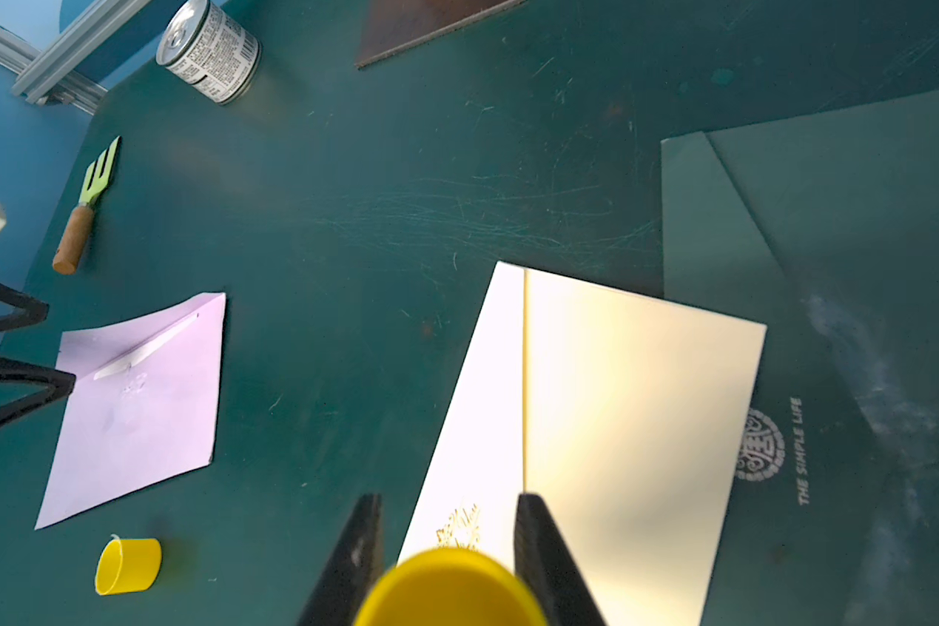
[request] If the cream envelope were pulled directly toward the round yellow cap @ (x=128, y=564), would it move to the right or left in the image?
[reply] left
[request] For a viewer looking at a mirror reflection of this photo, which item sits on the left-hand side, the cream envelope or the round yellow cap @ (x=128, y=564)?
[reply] the cream envelope
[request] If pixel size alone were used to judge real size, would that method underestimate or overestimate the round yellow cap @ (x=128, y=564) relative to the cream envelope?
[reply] underestimate
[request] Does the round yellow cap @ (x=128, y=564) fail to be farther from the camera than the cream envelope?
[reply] no
